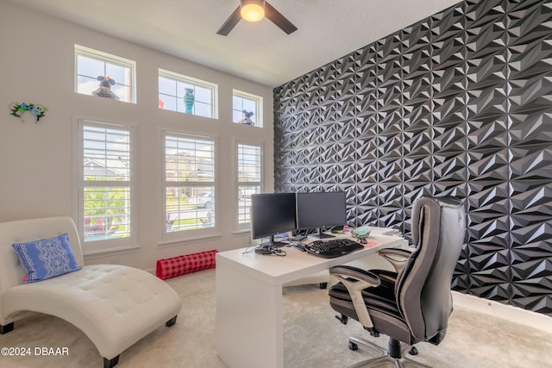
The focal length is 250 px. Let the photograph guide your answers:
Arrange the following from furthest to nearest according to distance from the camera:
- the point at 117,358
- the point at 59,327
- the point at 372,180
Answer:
the point at 372,180 → the point at 59,327 → the point at 117,358

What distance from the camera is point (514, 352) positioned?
5.94 feet

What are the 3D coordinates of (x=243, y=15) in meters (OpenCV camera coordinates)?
(-0.29, -1.51, 2.19)

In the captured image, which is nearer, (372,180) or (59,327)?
(59,327)

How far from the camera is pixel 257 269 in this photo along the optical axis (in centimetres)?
145

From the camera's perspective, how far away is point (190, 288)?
299 centimetres

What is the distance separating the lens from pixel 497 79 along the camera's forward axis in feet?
7.51

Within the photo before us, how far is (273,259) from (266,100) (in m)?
3.75

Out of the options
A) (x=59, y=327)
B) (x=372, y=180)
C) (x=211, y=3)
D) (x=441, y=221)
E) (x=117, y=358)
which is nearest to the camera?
(x=441, y=221)

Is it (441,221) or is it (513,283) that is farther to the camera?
(513,283)

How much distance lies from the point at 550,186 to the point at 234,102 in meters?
4.11

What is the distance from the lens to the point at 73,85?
9.39 ft

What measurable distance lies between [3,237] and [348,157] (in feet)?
12.3

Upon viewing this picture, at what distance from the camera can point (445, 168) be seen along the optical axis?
8.45 ft

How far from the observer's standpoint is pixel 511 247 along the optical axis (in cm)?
221

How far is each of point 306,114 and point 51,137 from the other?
341 centimetres

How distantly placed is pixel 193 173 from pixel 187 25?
1928mm

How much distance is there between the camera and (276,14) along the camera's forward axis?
224 cm

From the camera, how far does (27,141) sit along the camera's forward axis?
8.57ft

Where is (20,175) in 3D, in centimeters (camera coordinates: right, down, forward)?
(-267, -9, 257)

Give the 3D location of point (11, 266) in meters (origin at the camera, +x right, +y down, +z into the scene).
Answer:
(-2.26, 0.71, 2.10)

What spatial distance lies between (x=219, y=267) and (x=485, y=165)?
2.58 m
